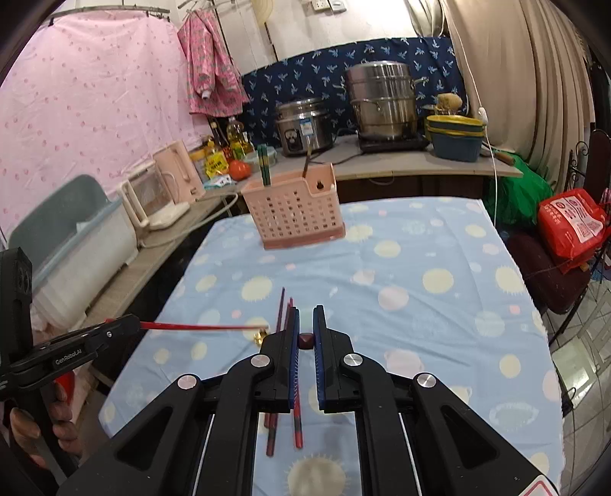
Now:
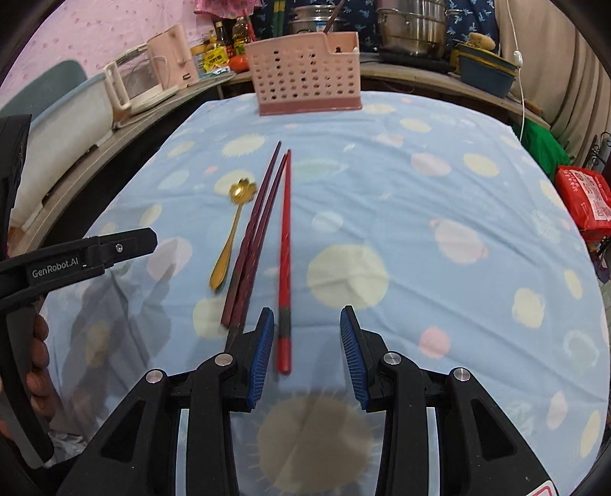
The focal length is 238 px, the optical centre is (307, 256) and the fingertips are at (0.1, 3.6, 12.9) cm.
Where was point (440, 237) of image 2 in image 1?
[389, 365]
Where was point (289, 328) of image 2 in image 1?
[300, 426]
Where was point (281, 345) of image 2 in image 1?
[296, 434]
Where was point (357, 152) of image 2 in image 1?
[339, 296]
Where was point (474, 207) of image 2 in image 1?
[421, 332]
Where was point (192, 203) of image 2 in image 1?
[229, 344]
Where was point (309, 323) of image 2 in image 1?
[312, 423]
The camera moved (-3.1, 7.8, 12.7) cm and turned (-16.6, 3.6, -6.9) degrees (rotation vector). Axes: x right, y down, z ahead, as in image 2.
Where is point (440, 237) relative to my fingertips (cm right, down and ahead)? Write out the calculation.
Same point in image 1: (389, 365)
Lens distortion: large, but it has little effect on this depth
Without the rotation = (389, 365) rotated by (16.6, -3.6, 6.9) degrees = (358, 296)
Disparity in x = 358 − 440 = -82 px
Pixels from centre = 358 − 307 = 51 px
Depth = (focal length × move right − pixels from centre × move ahead) ÷ disparity = (238 × (-3.1) − 51 × 12.7) ÷ (-82) = (-737.8 − 647.7) ÷ (-82) = -1385.5 ÷ (-82) = 16.9 cm
Right of the camera ≈ 10.6 cm
Down from the camera ≈ -1.5 cm
Offset = (right, down, depth) − fingertips = (10.6, -1.5, 16.9) − (0.1, 3.6, 12.9) = (10.5, -5.1, 4.0) cm
Between the fingers? no
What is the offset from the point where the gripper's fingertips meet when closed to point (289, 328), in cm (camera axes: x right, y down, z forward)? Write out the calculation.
Same point in image 1: (300, 426)
Lens distortion: too large to triangulate
Estimated depth ≈ 13.5 cm
Right of the camera = (x − centre x) × depth ÷ focal length = (289 − 307) × 13.5 ÷ 238 = -1.0 cm
Down from the camera = (y − centre y) × depth ÷ focal length = (328 − 256) × 13.5 ÷ 238 = 4.1 cm
Offset = (right, down, depth) − fingertips = (-1.0, 4.1, 13.5) − (0.1, 3.6, 12.9) = (-1.1, 0.5, 0.6) cm
Between the fingers? yes
